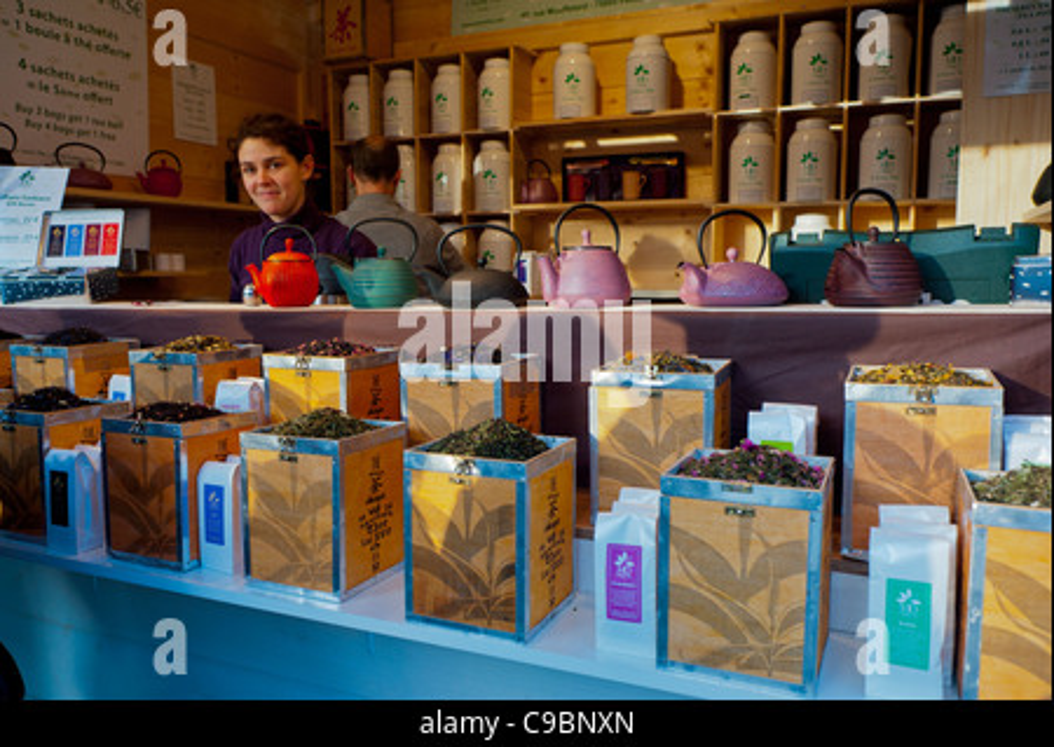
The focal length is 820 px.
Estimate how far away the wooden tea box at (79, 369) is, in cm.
198.1
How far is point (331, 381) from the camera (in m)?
1.621
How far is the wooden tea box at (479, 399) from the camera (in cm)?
149.4
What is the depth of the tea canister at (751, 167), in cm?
361.7
